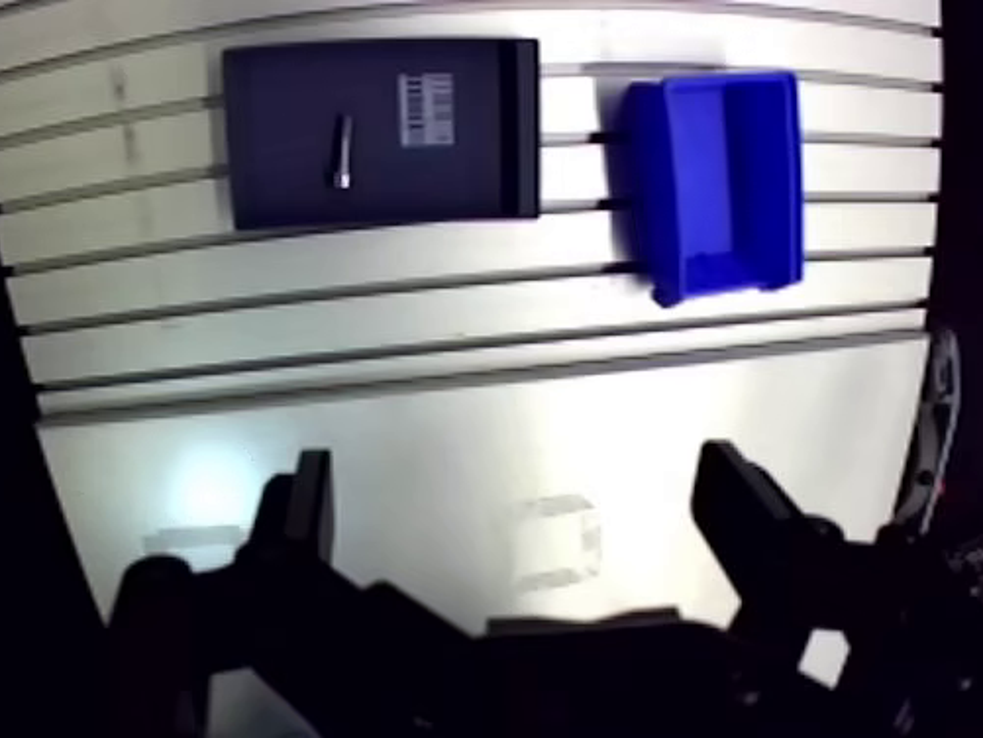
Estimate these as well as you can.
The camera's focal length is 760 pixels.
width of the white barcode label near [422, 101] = 3.6 cm
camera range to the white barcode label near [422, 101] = 49.0 cm
